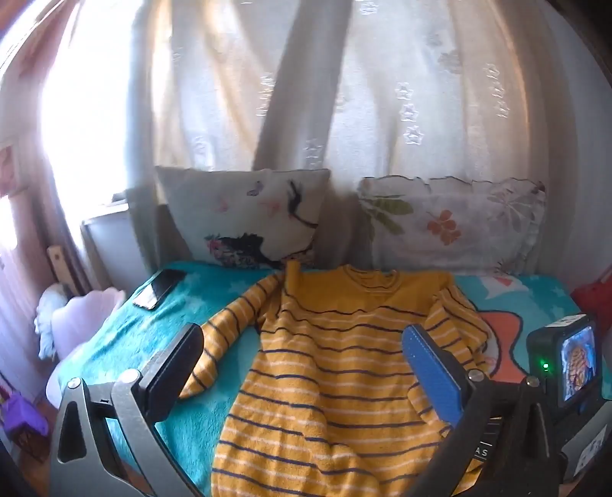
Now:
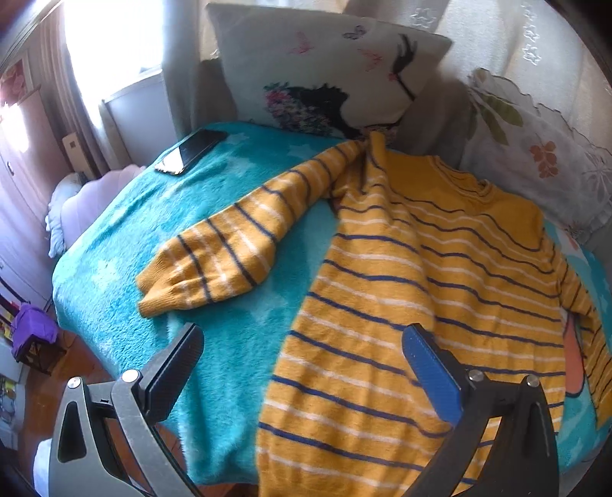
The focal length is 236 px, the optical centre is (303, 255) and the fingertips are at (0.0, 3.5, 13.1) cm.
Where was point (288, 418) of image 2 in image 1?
[227, 462]
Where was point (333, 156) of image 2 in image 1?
[255, 292]
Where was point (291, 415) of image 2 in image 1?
[229, 461]
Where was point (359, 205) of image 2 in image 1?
[273, 327]
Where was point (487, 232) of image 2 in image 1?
[383, 320]
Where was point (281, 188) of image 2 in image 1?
[218, 323]
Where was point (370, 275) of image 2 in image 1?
[276, 375]
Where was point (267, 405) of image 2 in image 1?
[216, 457]
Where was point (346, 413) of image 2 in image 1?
[267, 461]
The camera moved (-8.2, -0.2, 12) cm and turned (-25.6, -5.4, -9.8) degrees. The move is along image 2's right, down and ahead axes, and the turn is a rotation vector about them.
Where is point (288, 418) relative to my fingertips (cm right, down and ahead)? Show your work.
In image 1: (227, 462)
Lens distortion: too large to triangulate
Estimated depth ≈ 14.0 cm
Right of the camera ≈ -1.1 cm
Down from the camera ≈ 11.7 cm
Offset = (right, down, depth) − fingertips = (-1.1, 11.7, 14.0) − (0.0, 3.5, 13.1) = (-1.1, 8.2, 0.9) cm
Between the fingers? no
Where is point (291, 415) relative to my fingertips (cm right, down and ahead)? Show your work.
In image 1: (229, 461)
Lens distortion: too large to triangulate
Estimated depth ≈ 14.2 cm
Right of the camera ≈ -0.9 cm
Down from the camera ≈ 11.5 cm
Offset = (right, down, depth) − fingertips = (-0.9, 11.5, 14.2) − (0.0, 3.5, 13.1) = (-0.9, 8.0, 1.1) cm
Between the fingers? no
